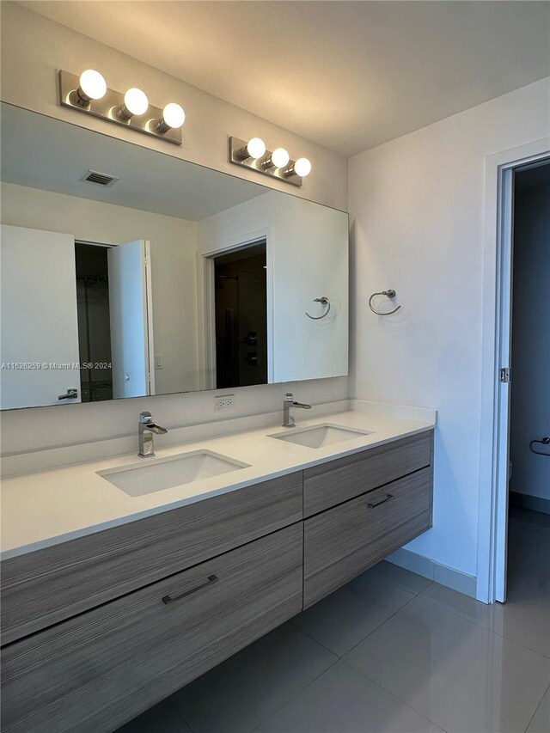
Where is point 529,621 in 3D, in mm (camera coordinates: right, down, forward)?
(1119, 1121, 1823)

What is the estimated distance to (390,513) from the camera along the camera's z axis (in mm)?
1862

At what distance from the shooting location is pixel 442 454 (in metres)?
2.09

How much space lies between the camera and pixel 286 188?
2.10 meters

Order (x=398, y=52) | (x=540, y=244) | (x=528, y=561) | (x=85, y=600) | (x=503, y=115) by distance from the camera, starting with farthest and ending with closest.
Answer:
(x=540, y=244) > (x=528, y=561) > (x=503, y=115) > (x=398, y=52) > (x=85, y=600)

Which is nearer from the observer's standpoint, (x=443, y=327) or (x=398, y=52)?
(x=398, y=52)

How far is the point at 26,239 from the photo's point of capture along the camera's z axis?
1344 millimetres

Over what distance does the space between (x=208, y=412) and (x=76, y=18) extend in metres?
1.45

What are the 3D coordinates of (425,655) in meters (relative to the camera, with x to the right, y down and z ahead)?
(0.60, 1.15, 1.65)

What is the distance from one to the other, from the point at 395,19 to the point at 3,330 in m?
1.61

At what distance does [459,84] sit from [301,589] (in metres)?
2.09

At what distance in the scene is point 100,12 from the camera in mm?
1308

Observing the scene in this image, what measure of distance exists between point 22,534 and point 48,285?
808 millimetres

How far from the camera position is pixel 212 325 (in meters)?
1.82

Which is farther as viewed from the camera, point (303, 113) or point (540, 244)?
point (540, 244)

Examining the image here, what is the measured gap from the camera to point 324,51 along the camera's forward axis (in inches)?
59.3

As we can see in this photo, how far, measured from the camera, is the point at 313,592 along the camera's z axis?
1539 millimetres

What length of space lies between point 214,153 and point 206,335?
79 cm

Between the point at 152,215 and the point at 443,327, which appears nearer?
the point at 152,215

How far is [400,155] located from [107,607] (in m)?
2.31

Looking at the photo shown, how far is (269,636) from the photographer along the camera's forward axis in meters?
1.76

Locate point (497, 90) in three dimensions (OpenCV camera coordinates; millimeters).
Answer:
(941, -1169, 1759)

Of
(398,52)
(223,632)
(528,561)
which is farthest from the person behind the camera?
(528,561)
